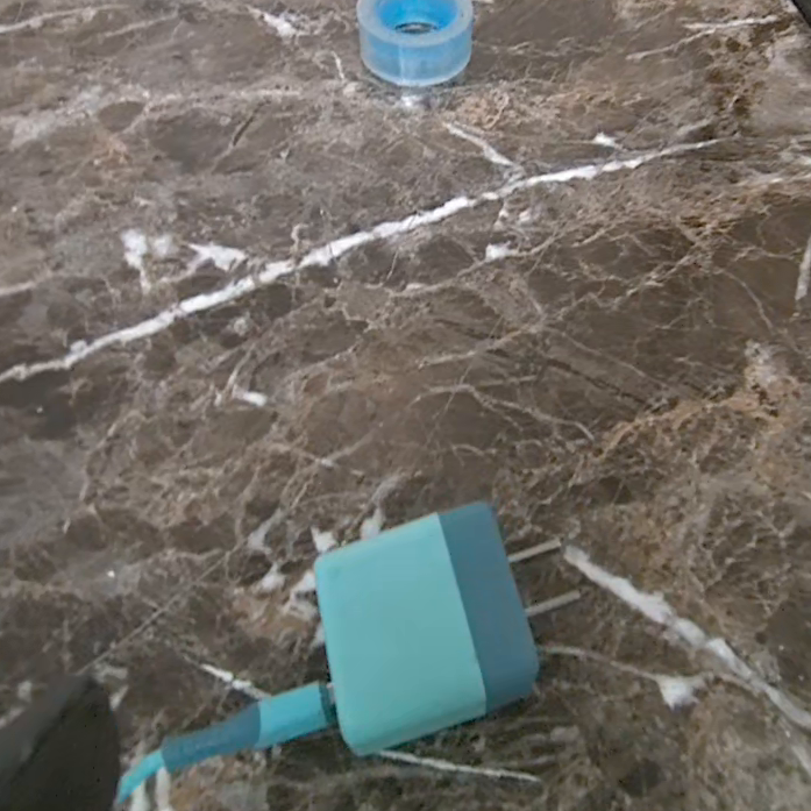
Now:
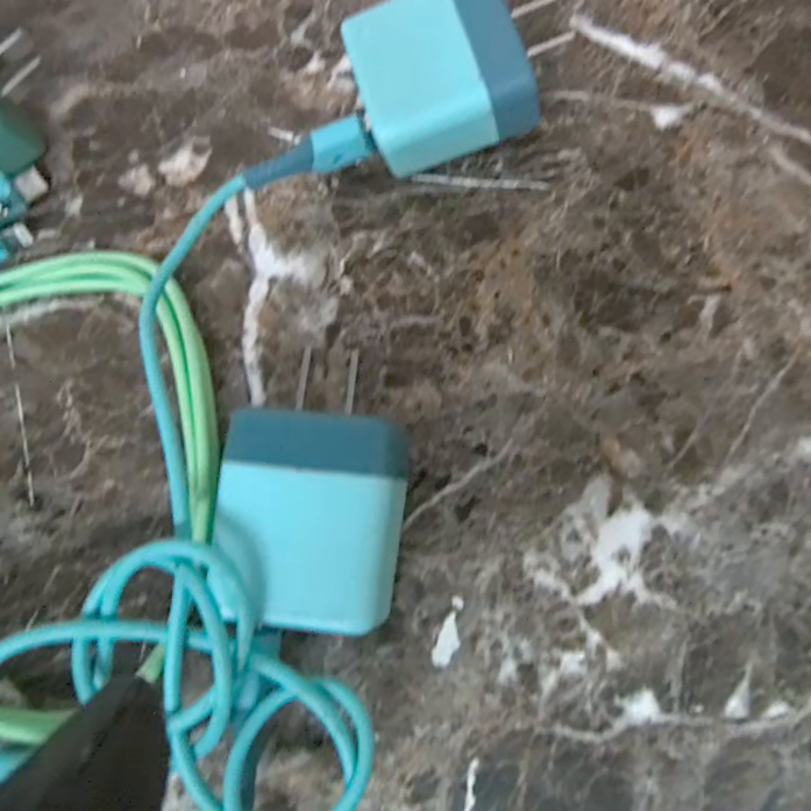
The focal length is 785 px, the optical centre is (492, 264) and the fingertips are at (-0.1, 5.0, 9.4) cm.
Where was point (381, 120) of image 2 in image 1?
[349, 697]
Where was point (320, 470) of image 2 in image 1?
out of view
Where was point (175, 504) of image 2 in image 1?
out of view
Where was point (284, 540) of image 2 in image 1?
out of view
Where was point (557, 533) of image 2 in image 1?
out of view
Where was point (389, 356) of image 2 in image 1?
out of view
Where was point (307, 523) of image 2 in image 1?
out of view
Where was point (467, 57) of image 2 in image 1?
[460, 627]
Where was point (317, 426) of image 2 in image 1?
out of view
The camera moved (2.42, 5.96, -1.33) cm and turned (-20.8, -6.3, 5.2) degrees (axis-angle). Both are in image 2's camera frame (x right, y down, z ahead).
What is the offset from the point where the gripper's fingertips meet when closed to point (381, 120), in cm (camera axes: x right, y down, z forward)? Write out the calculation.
Same point in image 1: (349, 697)
Lens distortion: small, but non-square pixels can throw off triangulation
Depth by eye ≈ 20.6 cm
Right of the camera ≈ -2.9 cm
Down from the camera ≈ -3.5 cm
Offset = (right, down, depth) − fingertips = (-2.9, -3.5, 20.6) − (-0.1, 5.0, 9.4) = (-2.8, -8.5, 11.2) cm
Would closing now pinch that exact spot? no
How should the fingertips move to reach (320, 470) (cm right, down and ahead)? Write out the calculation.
Same point in image 1: out of view, so can't triangulate
Depth by eye ≈ 18.1 cm
Right of the camera ≈ -4.0 cm
Down from the camera ≈ 4.5 cm
Offset = (right, down, depth) − fingertips = (-4.0, 4.5, 18.1) − (-0.1, 5.0, 9.4) = (-3.9, -0.5, 8.7) cm
Would closing now pinch that exact spot? no
